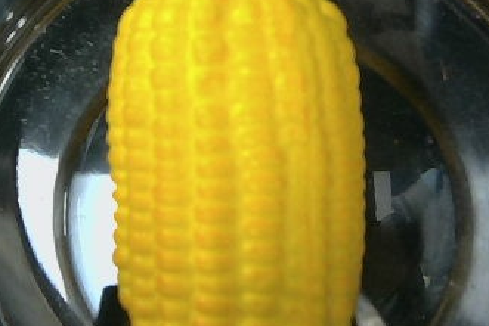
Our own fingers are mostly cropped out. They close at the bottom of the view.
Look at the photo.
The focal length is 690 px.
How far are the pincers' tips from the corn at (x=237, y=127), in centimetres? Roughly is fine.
Approximately 6 cm
